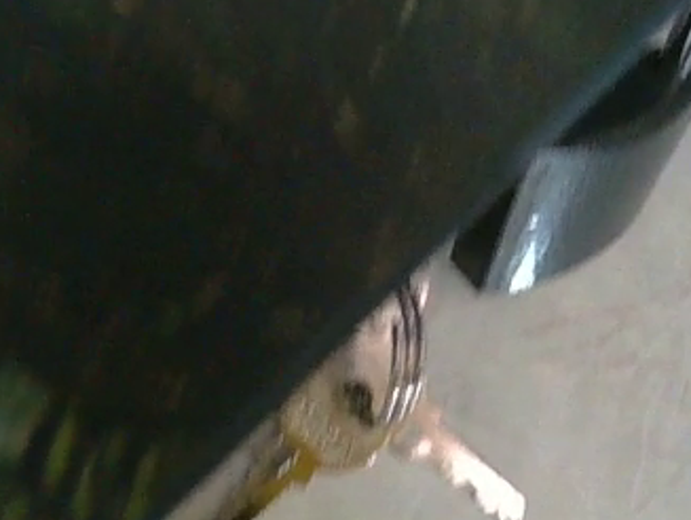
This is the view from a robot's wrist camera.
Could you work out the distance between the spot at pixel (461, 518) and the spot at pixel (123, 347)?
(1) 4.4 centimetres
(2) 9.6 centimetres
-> (2) 9.6 centimetres
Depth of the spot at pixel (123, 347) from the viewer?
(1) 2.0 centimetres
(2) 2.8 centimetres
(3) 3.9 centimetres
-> (3) 3.9 centimetres
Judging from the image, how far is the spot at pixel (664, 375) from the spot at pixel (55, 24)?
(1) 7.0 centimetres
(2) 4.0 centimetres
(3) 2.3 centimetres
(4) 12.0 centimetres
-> (4) 12.0 centimetres
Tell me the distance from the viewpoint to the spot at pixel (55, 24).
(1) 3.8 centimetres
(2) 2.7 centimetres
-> (1) 3.8 centimetres
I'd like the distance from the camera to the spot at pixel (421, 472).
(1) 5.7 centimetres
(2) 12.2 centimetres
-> (2) 12.2 centimetres
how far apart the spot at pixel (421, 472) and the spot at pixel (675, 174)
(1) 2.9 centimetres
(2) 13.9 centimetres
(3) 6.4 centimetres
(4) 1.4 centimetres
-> (3) 6.4 centimetres
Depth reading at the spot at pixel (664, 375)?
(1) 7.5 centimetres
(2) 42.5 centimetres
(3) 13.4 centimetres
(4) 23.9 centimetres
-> (3) 13.4 centimetres
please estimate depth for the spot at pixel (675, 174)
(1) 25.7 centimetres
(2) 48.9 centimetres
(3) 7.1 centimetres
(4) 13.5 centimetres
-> (4) 13.5 centimetres
